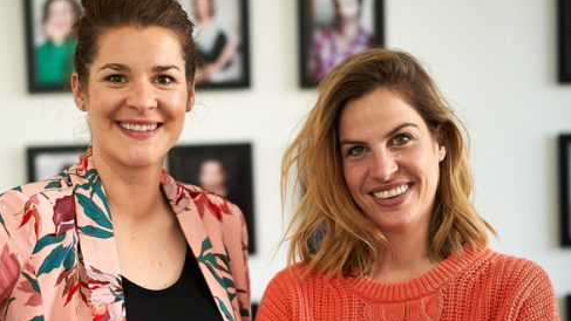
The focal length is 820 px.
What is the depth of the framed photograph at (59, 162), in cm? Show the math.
Edge pixels: (26, 153), (87, 151)
True size ≈ 21.7 cm
Size in the image = sqrt((87 - 26)^2 + (153 - 151)^2) = 61 px
Distance = focal length * true size / size in the image = 820 * 21.7 / 61 = 291.7 cm
